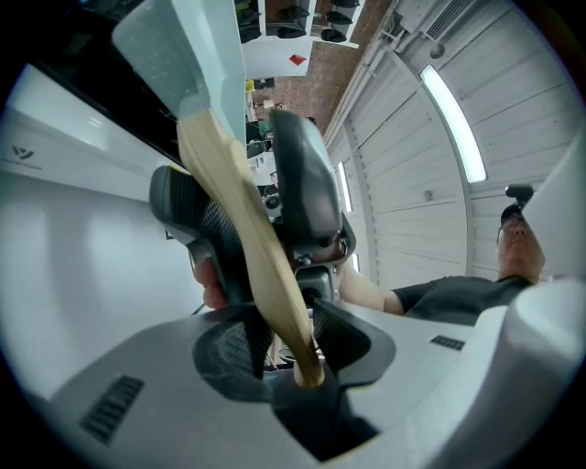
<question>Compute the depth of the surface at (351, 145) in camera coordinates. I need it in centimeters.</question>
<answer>Maybe 239 centimetres.</answer>
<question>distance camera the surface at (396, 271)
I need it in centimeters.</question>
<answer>Roughly 198 centimetres.</answer>
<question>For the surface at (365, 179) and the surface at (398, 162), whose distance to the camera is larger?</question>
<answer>The surface at (365, 179) is deeper.</answer>
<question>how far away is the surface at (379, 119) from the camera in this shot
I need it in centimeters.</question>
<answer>The surface at (379, 119) sits about 160 centimetres away.</answer>
